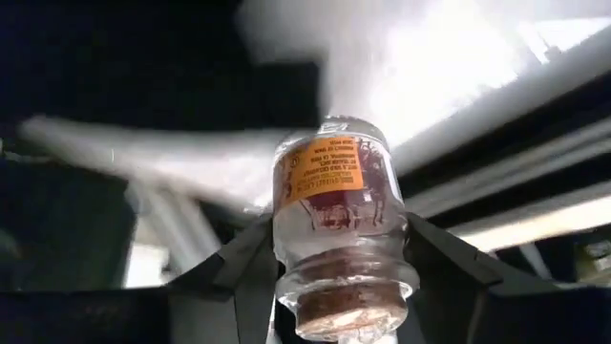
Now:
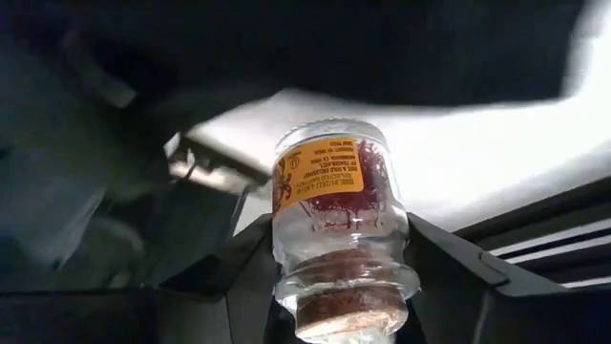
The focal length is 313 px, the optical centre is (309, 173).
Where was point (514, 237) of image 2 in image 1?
hidden
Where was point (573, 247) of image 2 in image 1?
hidden
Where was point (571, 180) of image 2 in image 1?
[400, 166]
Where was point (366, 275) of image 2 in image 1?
moved
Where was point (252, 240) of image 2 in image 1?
on the gripper
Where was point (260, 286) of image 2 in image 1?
on the gripper
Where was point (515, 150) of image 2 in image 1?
hidden
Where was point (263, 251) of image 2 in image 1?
on the gripper
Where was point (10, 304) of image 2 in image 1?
on the gripper
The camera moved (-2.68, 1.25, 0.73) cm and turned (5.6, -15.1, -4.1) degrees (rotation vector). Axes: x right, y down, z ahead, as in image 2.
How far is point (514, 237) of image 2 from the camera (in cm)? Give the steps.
Same point in image 1: hidden, so can't triangulate
Depth by eye ≈ 15.3 cm
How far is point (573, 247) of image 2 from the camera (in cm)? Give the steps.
Same point in image 1: hidden, so can't triangulate
Depth by eye ≈ 14.8 cm
